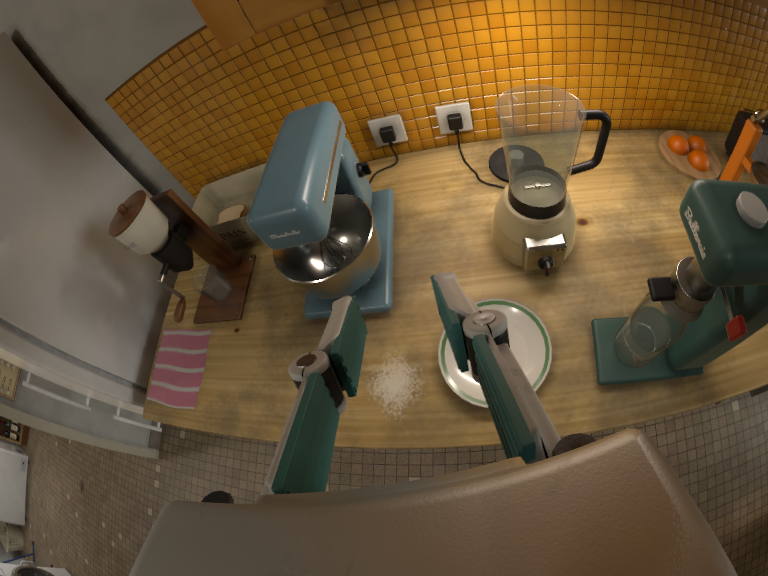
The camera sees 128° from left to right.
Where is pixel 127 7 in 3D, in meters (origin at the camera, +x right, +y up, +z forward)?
(-0.581, 0.635, 0.430)

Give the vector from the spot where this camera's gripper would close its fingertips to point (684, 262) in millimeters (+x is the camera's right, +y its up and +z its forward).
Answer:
(338, 45, 116)

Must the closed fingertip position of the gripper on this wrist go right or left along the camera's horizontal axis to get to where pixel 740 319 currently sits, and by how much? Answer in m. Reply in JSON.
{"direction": "right", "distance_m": 0.365}

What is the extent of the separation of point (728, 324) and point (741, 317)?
19mm

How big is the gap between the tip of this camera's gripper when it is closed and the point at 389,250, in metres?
0.544

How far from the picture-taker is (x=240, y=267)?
2.743ft

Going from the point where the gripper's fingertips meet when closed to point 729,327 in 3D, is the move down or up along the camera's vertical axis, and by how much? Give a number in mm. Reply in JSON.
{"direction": "down", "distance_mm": 27}

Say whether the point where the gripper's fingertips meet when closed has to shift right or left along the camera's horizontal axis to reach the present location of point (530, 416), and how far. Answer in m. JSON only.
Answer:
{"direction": "right", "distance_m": 0.029}

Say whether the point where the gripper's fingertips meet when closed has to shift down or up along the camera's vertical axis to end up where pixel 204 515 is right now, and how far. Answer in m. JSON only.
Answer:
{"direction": "down", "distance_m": 0.027}

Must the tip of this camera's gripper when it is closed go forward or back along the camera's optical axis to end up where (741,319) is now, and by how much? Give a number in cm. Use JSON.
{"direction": "forward", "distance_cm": 4.6}

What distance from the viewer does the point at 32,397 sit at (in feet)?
3.166

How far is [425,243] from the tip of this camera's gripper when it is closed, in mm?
562

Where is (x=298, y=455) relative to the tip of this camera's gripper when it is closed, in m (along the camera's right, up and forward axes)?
(-0.032, -0.031, -0.084)

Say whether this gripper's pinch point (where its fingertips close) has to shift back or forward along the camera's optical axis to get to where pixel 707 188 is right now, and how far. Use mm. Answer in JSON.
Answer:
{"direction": "forward", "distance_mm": 29}

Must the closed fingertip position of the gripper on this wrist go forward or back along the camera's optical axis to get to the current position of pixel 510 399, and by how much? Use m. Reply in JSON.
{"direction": "back", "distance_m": 0.089}

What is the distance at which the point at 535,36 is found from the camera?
54.7 centimetres

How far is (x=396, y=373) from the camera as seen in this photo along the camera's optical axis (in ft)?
1.965

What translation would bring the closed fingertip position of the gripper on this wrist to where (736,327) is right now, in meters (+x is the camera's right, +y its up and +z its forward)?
(0.360, -0.025, 0.049)

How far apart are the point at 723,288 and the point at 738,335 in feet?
0.190
